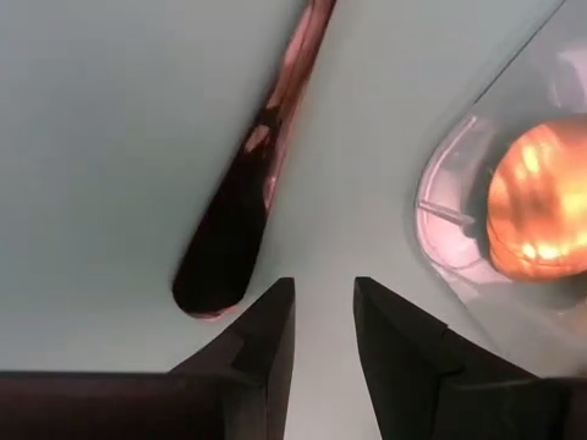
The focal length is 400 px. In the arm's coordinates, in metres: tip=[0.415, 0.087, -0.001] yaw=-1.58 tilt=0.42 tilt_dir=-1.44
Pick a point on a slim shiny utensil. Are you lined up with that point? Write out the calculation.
Slim shiny utensil: at (221, 254)
Where the gripper would land: (302, 275)
Offset right in the image ≈ -0.025 m
Offset up in the image ≈ 0.011 m
Image right, in the arm's axes = (cos(yaw), sin(yaw)) = (cos(-1.58), sin(-1.58)) = (-0.009, -1.000)
Image up, in the arm's axes = (-sin(yaw), cos(yaw)) = (1.000, -0.009)
Move = offset right × image right + offset up × image up = -0.025 × (-0.009, -1.000) + 0.011 × (1.000, -0.009) = (0.011, 0.025) m
Goal = tip + move = (0.415, 0.087) + (0.011, 0.025) = (0.426, 0.112) m
Length of the move = √(0.011² + 0.025²) = 0.027 m
Lined up (within 0.02 m)? 0.027 ≥ 0.02, so no
